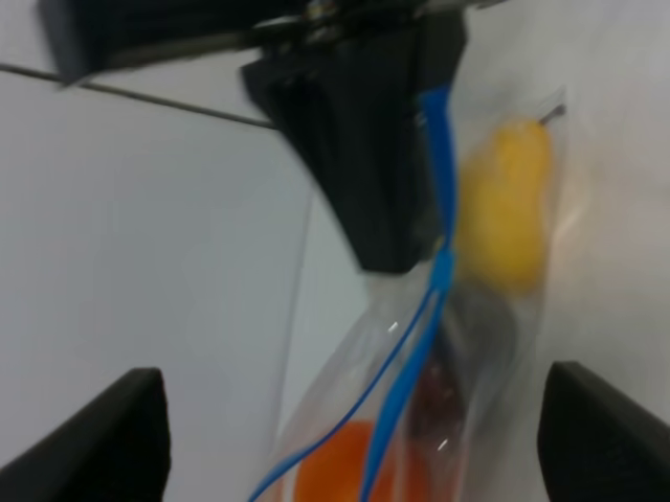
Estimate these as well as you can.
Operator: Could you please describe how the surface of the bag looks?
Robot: The bag is clear and see-through, with a blue strip along its opening.
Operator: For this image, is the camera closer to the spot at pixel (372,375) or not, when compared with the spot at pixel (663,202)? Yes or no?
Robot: no
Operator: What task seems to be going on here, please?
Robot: Handling a clear zip bag
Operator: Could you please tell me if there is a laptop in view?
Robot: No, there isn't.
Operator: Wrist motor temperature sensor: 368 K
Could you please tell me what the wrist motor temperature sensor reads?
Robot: The wrist motor temperature sensor reads 368 K.
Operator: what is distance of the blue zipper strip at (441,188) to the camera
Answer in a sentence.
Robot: The distance from the camera to the blue zipper strip at (441,188) is 0.185 m.
